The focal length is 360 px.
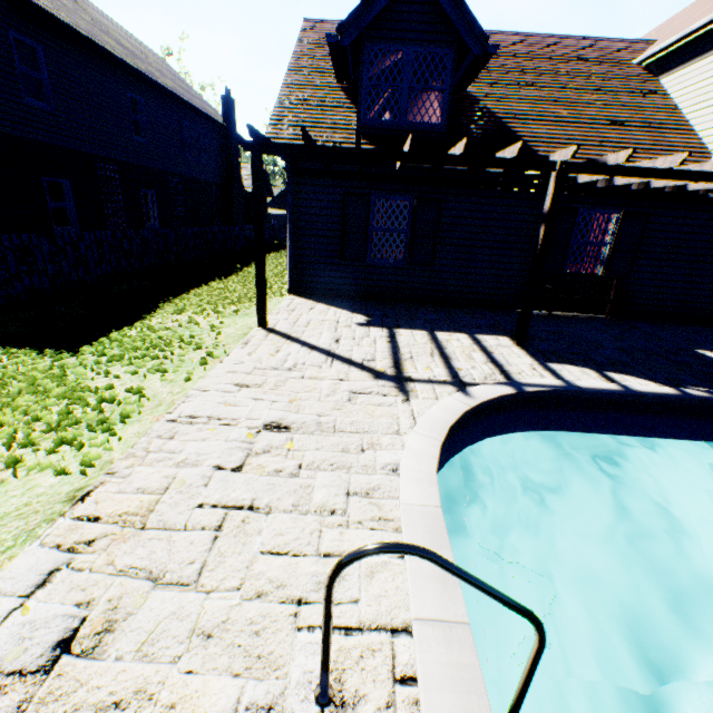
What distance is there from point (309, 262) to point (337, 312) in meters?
2.08

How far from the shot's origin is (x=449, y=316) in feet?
27.3

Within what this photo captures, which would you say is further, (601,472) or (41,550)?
(601,472)

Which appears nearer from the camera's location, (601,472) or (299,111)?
(601,472)

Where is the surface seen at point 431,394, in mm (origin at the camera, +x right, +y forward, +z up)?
(949, 4500, -485)

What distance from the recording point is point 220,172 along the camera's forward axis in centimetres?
2317

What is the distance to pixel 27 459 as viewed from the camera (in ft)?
9.92

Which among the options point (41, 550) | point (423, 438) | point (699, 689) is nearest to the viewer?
point (41, 550)

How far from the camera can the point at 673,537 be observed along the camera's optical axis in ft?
19.0

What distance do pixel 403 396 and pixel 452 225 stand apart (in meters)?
6.08

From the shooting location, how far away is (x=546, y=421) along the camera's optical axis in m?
5.08

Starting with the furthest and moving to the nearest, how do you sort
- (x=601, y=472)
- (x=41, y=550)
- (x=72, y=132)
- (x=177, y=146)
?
(x=177, y=146), (x=72, y=132), (x=601, y=472), (x=41, y=550)

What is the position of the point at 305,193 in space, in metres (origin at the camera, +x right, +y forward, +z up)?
(-1.24, 8.70, 3.98)

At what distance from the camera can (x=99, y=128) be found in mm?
12797

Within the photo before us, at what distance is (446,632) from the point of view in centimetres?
186

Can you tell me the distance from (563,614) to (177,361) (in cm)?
614

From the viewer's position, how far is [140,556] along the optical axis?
7.20ft

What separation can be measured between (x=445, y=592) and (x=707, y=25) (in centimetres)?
1352

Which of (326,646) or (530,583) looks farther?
(530,583)

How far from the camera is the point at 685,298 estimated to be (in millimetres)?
9312

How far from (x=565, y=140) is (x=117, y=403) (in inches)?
415

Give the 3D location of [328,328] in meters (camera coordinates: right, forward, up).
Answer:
(-0.55, 6.89, 0.55)

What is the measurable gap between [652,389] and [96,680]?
6396 mm
